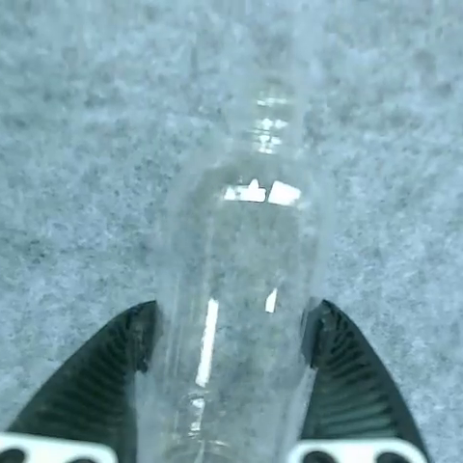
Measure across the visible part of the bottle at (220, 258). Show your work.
Real size ≈ 4.4 cm
Endpoints: (163, 250), (318, 272)
Size in the image = √((318 − 163)² + (272 − 250)²) = 157 px
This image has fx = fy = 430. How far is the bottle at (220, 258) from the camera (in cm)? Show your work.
Depth = focal length × real size ÷ size in the image = 430 × 4.4 ÷ 157 = 12.1 cm
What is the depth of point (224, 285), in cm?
11.9
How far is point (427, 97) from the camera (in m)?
0.118
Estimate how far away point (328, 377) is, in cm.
9.3
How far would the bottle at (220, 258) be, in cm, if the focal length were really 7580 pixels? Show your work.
Depth = focal length × real size ÷ size in the image = 7580 × 4.4 ÷ 157 = 212.4 cm
